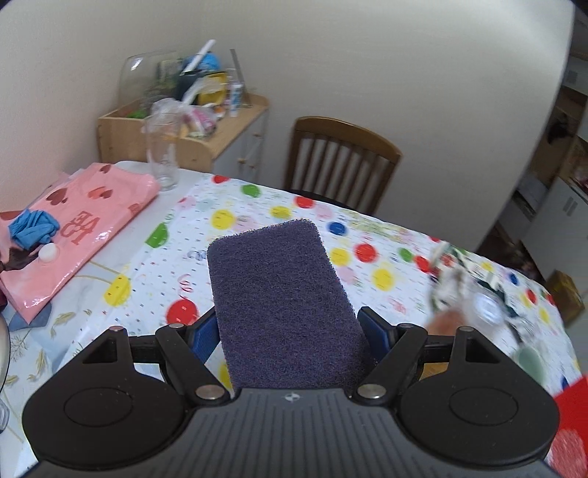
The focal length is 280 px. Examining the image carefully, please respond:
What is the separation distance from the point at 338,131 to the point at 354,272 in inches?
31.28

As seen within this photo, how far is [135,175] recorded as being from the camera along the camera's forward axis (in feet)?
1.53

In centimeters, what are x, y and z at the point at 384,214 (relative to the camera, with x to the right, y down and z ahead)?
(46.3, -15.0, 131.1)

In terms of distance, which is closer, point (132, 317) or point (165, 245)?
point (132, 317)

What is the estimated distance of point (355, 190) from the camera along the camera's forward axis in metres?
1.20

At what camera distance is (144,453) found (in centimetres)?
3.6

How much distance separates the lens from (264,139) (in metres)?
1.15

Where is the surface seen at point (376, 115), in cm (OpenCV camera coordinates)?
(35.1, -53.3, 101.0)

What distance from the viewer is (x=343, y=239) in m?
0.51

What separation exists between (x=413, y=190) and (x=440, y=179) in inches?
5.75

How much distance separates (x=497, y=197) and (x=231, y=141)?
131.0cm

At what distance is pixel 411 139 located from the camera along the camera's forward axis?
104.8cm

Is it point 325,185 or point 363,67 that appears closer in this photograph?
point 363,67

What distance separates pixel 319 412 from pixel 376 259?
45.4 centimetres

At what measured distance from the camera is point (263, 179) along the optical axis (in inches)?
50.49

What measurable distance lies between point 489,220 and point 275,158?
1.18 meters

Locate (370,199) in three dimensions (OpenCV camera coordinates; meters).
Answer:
(0.348, -0.202, 1.166)

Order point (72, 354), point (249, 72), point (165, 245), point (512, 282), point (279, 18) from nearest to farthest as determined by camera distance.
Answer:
point (72, 354), point (165, 245), point (512, 282), point (279, 18), point (249, 72)

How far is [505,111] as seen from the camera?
2.777ft

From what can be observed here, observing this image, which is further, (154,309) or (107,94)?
(107,94)

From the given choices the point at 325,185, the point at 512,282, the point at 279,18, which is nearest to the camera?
the point at 512,282

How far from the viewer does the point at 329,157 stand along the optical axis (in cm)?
115.9

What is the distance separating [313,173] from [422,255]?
789 mm
